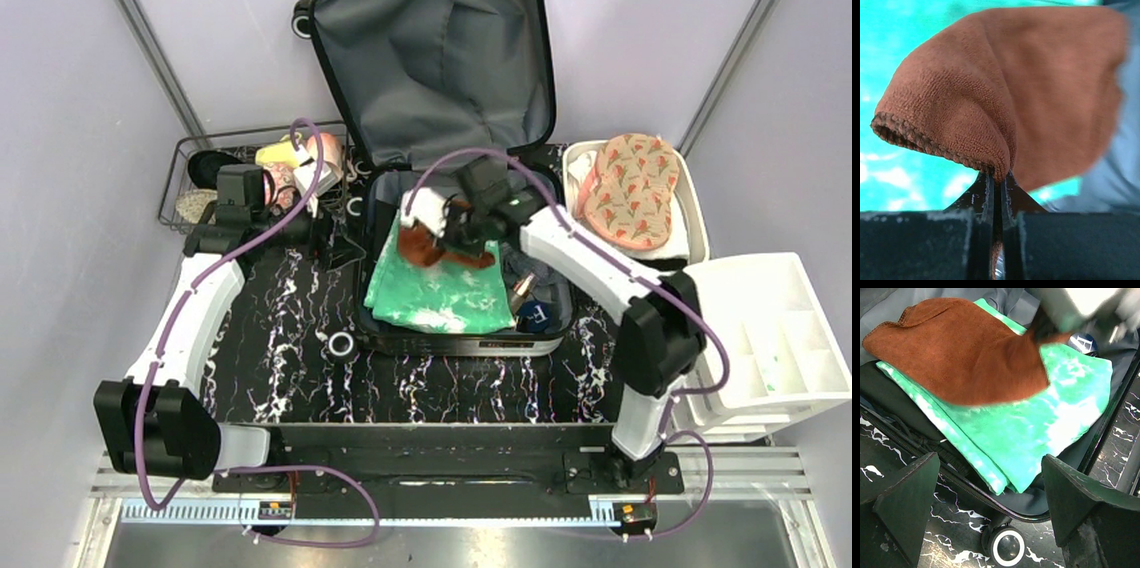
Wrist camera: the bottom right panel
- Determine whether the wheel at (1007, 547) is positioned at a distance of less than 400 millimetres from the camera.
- Yes.
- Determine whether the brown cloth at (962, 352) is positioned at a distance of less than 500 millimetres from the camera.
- Yes.
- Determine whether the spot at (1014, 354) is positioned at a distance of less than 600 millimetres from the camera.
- Yes.
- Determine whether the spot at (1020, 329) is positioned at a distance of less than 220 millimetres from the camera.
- No.
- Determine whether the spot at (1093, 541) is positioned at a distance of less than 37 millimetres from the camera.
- No.
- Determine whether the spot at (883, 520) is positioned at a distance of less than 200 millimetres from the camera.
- Yes.
